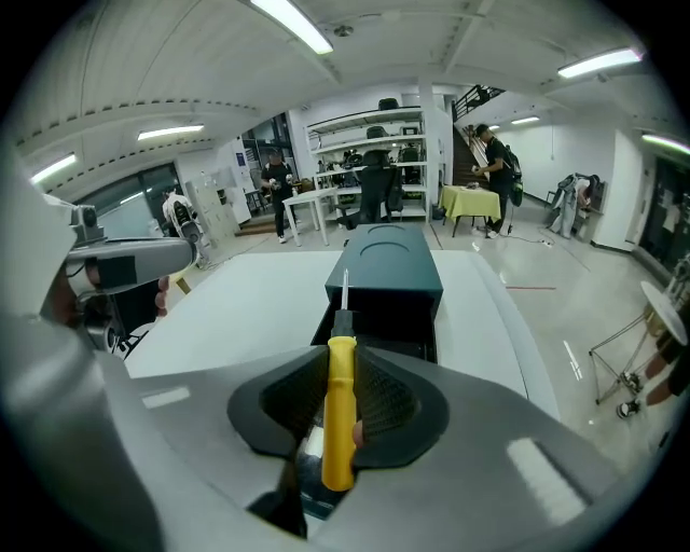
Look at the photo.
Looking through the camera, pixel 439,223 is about 2.5 m away.
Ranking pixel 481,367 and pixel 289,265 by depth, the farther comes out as pixel 289,265.
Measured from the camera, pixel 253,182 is 4.8 m away.
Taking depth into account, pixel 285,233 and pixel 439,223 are 3.0 m apart.
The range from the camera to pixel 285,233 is 3.3 m.
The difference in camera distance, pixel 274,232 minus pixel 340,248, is 1.2 m.
